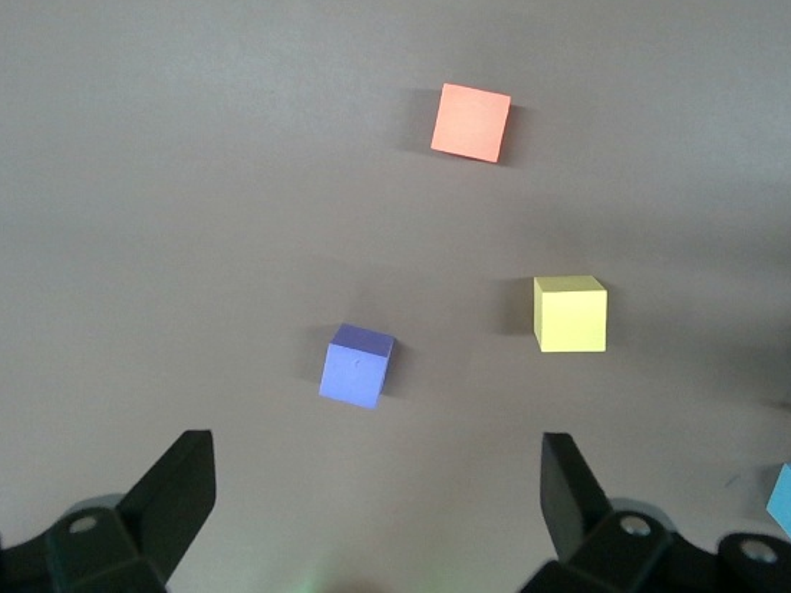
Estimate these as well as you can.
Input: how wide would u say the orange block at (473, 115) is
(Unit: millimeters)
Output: around 60 millimeters
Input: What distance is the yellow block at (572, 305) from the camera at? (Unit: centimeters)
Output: around 53 centimeters
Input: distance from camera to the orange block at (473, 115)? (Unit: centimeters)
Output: around 51 centimeters
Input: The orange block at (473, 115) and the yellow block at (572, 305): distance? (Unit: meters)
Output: around 0.20 meters
